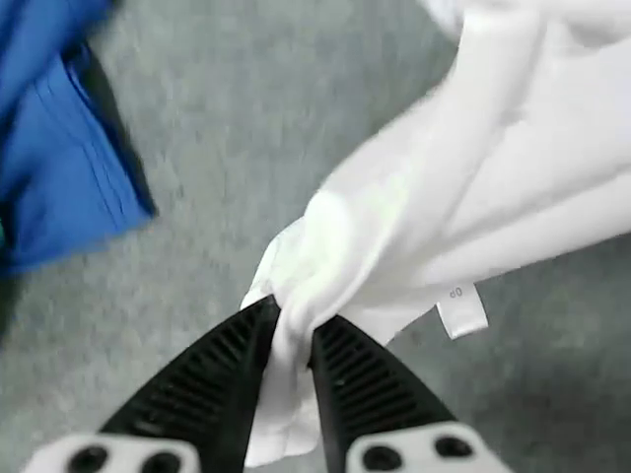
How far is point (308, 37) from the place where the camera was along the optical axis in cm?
20.8

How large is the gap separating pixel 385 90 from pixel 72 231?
0.167 metres

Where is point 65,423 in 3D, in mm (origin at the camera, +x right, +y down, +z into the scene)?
(-128, 102, 242)

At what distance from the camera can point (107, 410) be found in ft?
0.781

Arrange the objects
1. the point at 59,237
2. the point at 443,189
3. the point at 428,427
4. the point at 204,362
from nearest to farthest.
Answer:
1. the point at 428,427
2. the point at 204,362
3. the point at 443,189
4. the point at 59,237

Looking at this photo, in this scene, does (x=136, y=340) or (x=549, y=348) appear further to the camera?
(x=136, y=340)

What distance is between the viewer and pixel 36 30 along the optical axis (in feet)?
0.686

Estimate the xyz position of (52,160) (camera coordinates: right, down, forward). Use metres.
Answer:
(-0.127, -0.037, 0.227)

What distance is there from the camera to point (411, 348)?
0.210 meters

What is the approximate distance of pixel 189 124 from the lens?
219 mm

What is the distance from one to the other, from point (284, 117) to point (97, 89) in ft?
0.319

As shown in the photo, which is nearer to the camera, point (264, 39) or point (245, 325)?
point (245, 325)

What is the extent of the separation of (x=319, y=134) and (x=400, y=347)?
4.19 inches

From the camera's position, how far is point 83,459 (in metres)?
0.073

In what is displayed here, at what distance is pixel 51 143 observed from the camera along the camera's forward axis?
0.224 m

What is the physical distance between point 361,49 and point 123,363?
194mm

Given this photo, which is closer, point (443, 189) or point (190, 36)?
point (443, 189)

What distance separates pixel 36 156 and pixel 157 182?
2.45 inches

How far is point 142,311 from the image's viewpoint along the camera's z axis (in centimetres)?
22.9

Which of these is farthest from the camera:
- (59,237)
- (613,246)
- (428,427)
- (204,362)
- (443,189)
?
(59,237)

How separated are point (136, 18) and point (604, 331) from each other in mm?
261

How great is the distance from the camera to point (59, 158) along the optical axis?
0.227 meters

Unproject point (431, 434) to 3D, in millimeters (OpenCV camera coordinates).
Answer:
(22, 34, 77)
